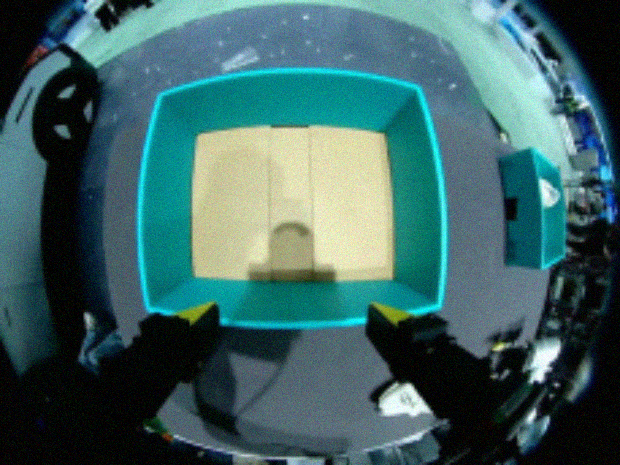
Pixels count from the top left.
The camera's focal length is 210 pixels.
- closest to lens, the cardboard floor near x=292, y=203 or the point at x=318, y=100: the point at x=318, y=100
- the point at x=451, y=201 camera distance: 0.342 m
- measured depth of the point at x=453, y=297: 0.345 m
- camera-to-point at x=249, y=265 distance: 0.326 m
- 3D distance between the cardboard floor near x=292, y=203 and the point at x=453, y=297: 0.399 m
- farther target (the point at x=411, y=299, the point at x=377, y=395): the point at x=377, y=395
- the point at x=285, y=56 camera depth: 0.326 m
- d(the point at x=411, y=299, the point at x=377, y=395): 0.321 m
